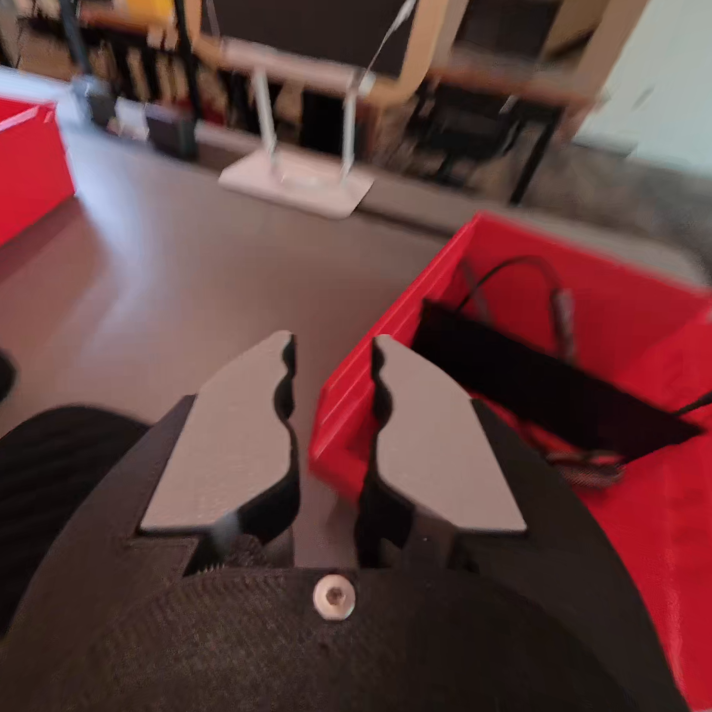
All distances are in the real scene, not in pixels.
The distance of the spot at <670, 168> from the spot at <633, 41> is about 1187 millimeters.
The camera sees the spot at <633, 41> at a depth of 3265 millimeters.
The camera depth at the spot at <702, 616> is 174 millimeters.
Between the spot at <670, 168> and the spot at <230, 383>, the more distant from the lens is the spot at <670, 168>.
The camera's distance to the spot at <80, 166> comes out to 506 millimeters.
